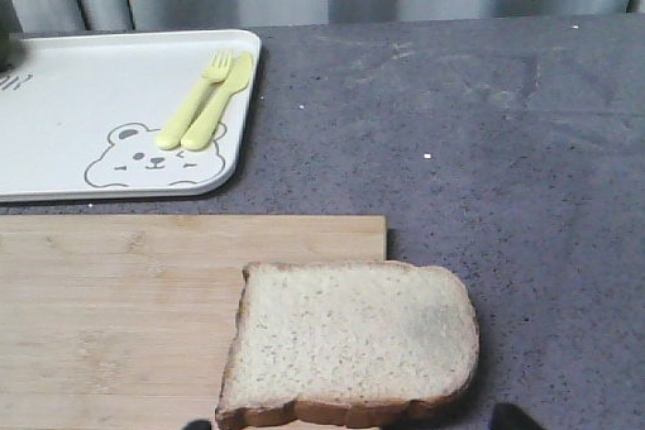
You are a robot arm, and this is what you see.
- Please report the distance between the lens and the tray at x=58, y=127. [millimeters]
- Roughly 560 millimeters
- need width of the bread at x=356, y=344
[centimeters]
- Roughly 13.5 centimeters
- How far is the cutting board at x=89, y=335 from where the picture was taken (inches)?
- Roughly 14.8 inches
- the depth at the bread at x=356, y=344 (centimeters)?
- Roughly 34.1 centimeters
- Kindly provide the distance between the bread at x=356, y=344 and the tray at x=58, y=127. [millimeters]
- Roughly 383 millimeters
